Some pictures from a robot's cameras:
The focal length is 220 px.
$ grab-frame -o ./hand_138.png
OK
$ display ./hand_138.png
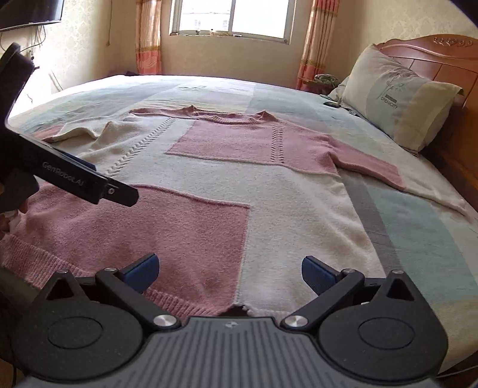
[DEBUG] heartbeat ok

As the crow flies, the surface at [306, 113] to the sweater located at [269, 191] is 0.530m.
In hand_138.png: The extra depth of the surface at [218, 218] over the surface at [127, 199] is 0.053m.
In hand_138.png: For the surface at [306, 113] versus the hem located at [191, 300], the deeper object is the surface at [306, 113].
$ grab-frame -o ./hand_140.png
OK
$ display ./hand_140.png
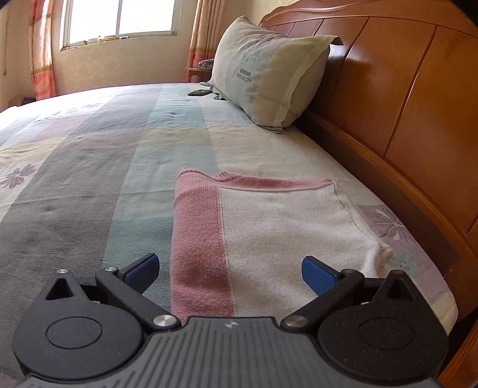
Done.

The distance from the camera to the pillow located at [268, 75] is 0.629m.
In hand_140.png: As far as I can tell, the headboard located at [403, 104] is 0.355m from the camera.
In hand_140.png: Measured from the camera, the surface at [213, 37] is 1.743m away.
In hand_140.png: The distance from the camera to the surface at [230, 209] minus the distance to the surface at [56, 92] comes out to -1.427m.
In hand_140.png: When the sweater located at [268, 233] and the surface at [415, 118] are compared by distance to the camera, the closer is the sweater located at [268, 233].
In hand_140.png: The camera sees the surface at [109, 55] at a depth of 1.701m.
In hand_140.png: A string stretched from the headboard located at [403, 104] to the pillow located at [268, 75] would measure 0.425m.
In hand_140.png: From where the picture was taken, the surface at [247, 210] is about 0.264m away.
